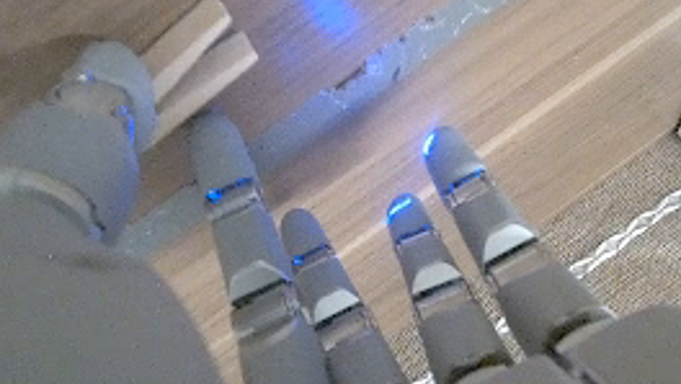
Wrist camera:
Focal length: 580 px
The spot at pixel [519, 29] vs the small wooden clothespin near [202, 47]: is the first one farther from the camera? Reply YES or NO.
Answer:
YES
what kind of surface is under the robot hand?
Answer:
It's a light brown wood-grain surface with a strip of grey tape on it.
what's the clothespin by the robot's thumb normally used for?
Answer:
hanging laundry on a line
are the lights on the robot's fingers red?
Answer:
No, the lights on the fingers are blue.
